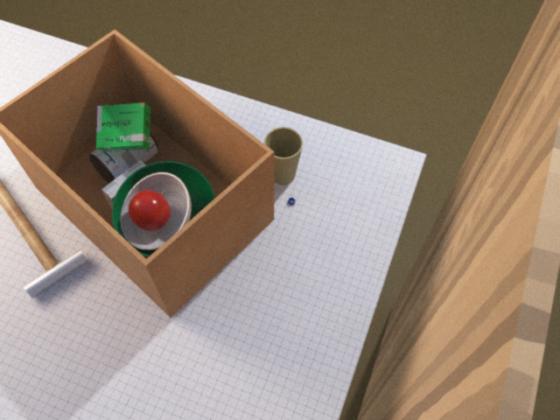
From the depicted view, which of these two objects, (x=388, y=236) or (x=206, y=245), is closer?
(x=206, y=245)

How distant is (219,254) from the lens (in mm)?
999

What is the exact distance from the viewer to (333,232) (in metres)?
1.091

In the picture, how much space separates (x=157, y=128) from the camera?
120.1 centimetres

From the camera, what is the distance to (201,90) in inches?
49.34

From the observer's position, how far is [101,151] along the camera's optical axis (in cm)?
108.4

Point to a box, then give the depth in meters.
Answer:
[123, 127], 1.050 meters

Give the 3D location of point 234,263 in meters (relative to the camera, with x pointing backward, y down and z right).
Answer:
(-1.059, 0.096, -0.080)

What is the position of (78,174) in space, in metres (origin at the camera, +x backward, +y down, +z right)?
(-1.146, -0.068, -0.390)

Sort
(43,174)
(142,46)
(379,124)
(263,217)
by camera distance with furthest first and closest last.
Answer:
(142,46)
(379,124)
(263,217)
(43,174)

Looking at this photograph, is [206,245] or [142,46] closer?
[206,245]

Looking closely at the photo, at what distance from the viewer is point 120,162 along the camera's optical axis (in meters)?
1.086

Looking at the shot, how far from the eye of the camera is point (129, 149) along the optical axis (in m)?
1.064

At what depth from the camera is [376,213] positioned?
1.111 meters

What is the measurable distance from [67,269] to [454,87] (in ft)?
5.707

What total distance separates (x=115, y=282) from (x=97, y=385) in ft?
0.585

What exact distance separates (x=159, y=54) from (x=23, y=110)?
1464mm

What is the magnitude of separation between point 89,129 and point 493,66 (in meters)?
1.767
